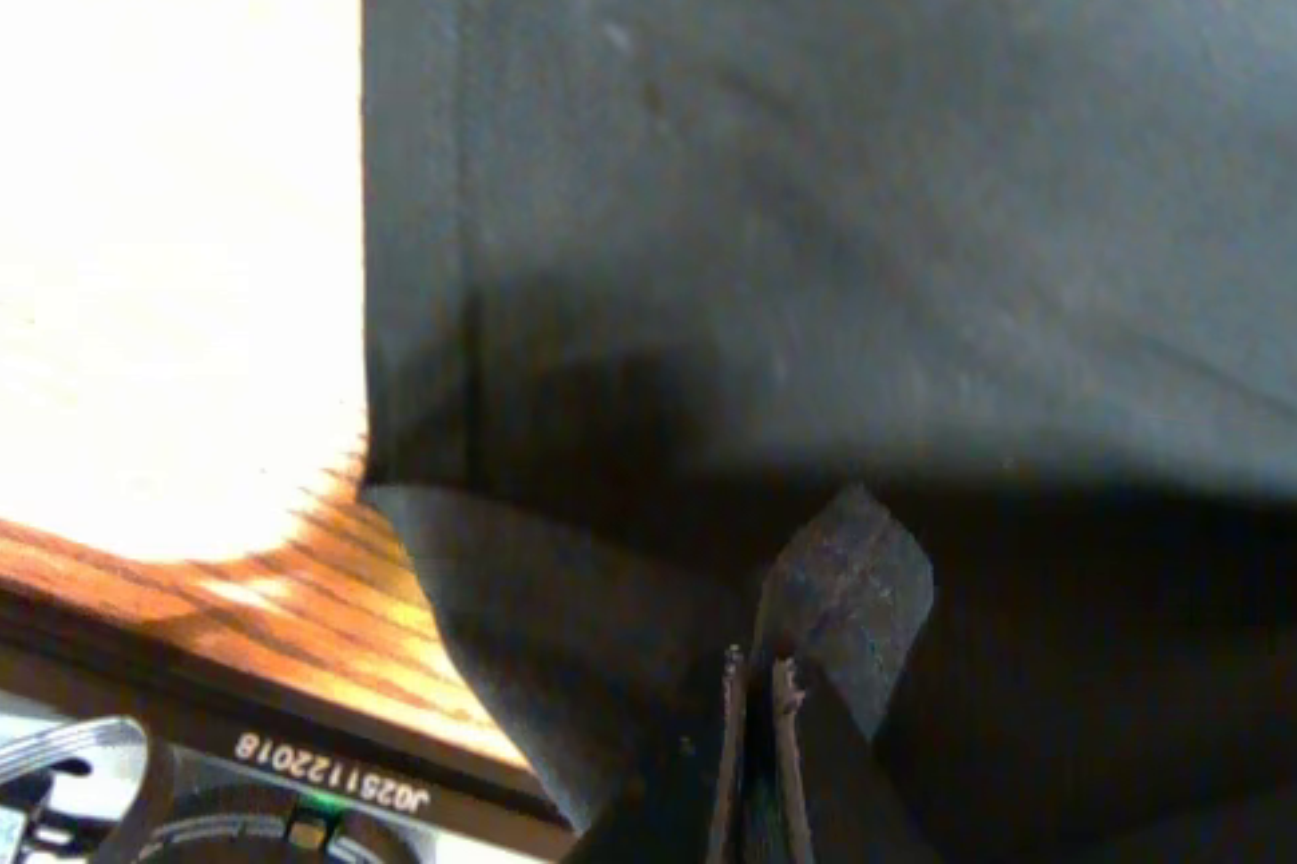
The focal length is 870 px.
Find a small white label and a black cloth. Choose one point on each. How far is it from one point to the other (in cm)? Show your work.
Small white label: pixel (324, 771), depth ~ 20.0 cm
Black cloth: pixel (1057, 218), depth ~ 17.5 cm
Gap across the image ~ 20.3 cm
Depth gap = 20.0 - 17.5 = 2.5 cm
Distance = sqrt(gap across the image**2 + depth gap**2) = sqrt(20.3**2 + 2.5**2) = 20.5 cm
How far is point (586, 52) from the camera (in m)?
0.159
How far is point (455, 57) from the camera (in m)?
0.159
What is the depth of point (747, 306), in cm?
18.0
